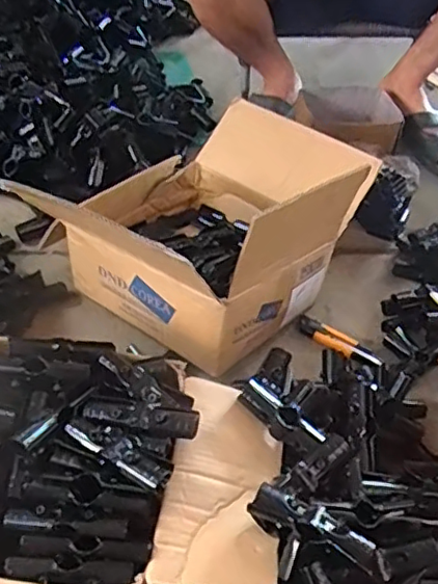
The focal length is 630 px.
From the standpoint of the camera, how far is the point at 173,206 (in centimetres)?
114.6

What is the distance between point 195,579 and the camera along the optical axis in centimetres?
62.5

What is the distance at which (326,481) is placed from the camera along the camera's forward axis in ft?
2.28

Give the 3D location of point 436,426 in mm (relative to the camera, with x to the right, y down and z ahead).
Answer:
(338, 209, 955)

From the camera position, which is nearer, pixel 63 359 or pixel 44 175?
pixel 63 359

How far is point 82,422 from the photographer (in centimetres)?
69.7

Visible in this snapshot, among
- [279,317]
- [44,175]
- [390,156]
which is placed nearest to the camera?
[279,317]

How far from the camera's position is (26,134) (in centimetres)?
122.9

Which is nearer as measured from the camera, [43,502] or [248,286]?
[43,502]

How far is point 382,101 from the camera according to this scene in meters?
1.43

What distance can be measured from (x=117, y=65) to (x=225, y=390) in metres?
0.84

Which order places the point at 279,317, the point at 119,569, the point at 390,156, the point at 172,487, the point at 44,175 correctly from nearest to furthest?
the point at 119,569, the point at 172,487, the point at 279,317, the point at 44,175, the point at 390,156

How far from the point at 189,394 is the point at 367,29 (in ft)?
3.10

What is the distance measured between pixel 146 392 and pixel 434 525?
37.6cm

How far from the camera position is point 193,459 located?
0.72 m

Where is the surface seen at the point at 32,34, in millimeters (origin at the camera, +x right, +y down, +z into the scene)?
(-417, -572, 1480)

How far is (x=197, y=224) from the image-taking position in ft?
3.83

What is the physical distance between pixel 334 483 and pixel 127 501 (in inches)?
9.45

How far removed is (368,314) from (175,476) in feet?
1.68

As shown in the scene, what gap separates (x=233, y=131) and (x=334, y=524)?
73.2cm

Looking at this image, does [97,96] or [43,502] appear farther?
[97,96]

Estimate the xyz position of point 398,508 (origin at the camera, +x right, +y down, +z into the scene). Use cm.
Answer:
(20.4, 24.6, 69.1)

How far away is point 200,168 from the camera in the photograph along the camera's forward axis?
3.766 ft
